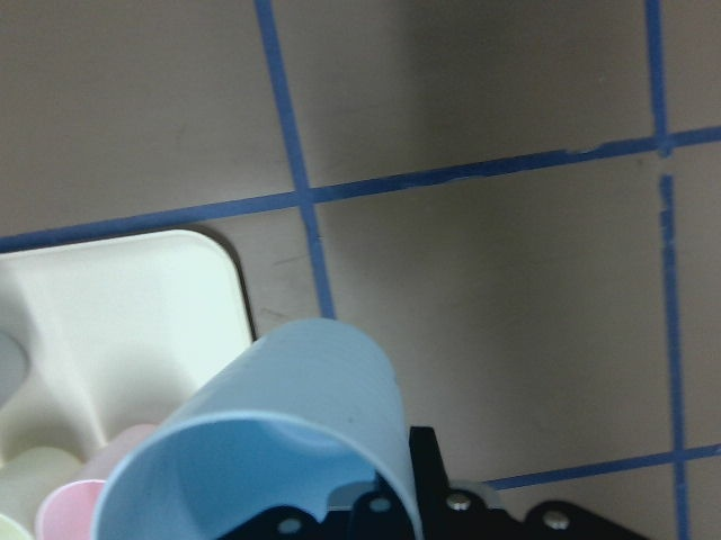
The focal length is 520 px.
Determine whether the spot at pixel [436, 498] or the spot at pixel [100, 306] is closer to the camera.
The spot at pixel [436, 498]
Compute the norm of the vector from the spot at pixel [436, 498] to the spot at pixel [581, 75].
Approximately 0.306m
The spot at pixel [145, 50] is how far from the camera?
Approximately 0.322m
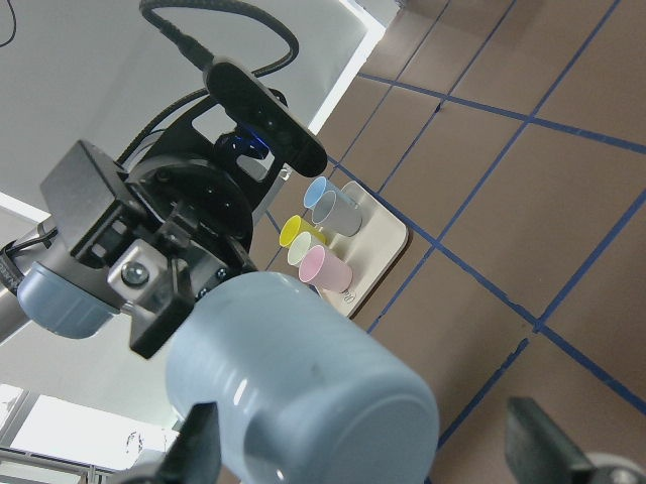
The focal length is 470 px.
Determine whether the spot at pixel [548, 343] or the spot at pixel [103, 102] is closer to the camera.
The spot at pixel [548, 343]
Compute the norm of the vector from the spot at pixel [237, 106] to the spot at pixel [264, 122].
Approximately 0.017m
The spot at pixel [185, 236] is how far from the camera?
Approximately 0.208m
